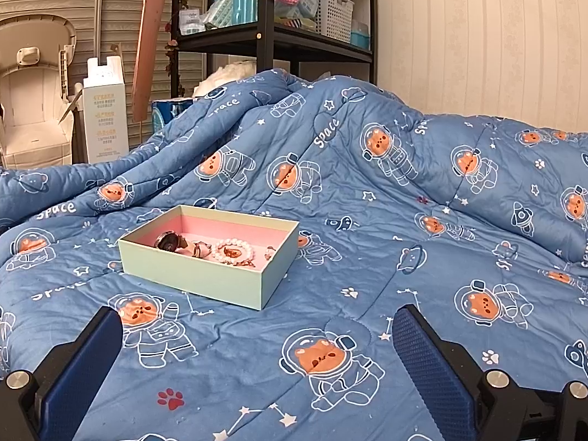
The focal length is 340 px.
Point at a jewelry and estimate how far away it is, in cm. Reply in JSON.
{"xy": [233, 251], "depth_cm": 47.9}
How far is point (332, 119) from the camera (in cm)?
63.5
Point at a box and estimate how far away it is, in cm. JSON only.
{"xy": [209, 278], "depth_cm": 36.5}
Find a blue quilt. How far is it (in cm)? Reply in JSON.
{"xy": [276, 437], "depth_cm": 20.4}
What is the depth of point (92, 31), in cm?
142.2
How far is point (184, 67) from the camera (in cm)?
200.9
